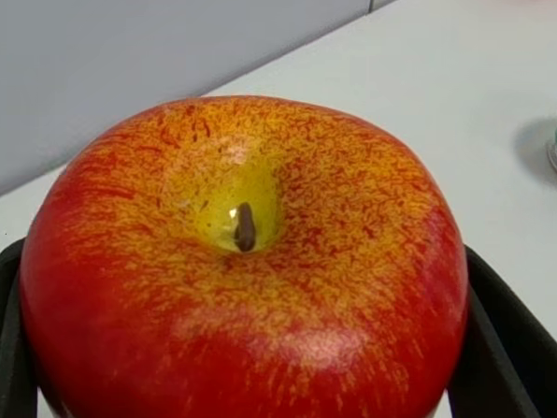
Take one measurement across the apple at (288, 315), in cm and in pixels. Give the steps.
Actual span: about 6.6 cm
Opposite edges: (25, 327), (467, 308)
Span in pixels = sqrt((467 - 25)^2 + (327 - 308)^2) = 442 px
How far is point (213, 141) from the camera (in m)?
0.102
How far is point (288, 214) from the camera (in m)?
0.093
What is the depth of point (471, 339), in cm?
9.5
